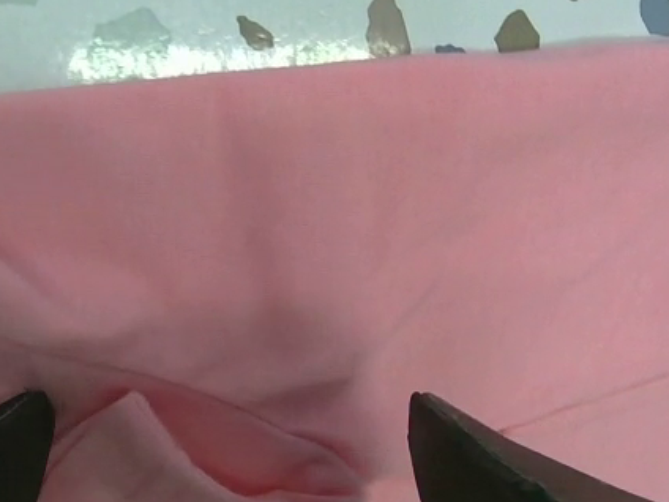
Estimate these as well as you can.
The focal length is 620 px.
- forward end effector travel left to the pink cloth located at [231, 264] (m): 0.03
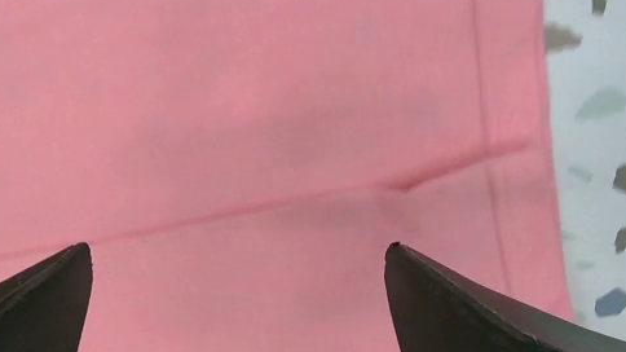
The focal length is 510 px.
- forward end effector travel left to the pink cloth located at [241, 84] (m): 0.11
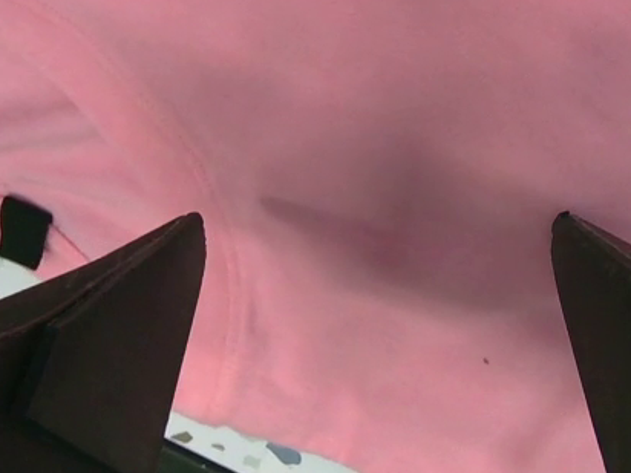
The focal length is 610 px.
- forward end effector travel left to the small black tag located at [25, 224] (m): 0.03
